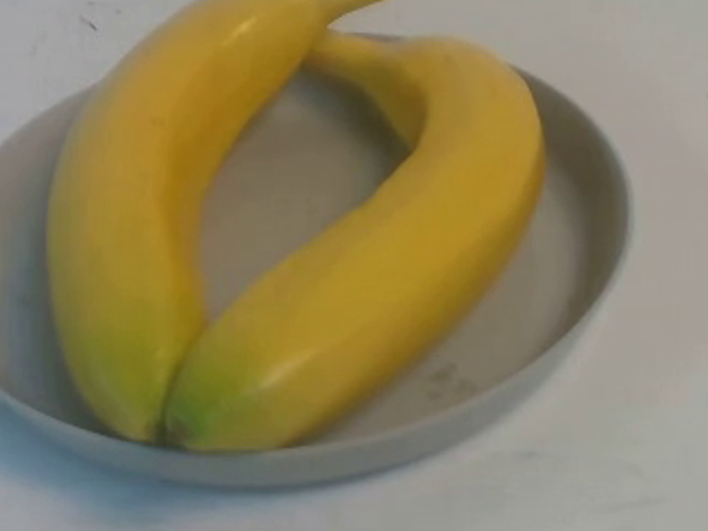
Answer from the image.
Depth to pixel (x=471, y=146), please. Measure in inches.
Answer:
13.8
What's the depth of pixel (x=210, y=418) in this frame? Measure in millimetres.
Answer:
297
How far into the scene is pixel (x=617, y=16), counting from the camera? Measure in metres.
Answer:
0.461
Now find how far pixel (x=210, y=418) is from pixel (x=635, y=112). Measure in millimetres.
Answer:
190
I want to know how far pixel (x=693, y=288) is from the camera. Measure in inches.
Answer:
13.9
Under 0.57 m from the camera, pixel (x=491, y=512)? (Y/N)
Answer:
Y
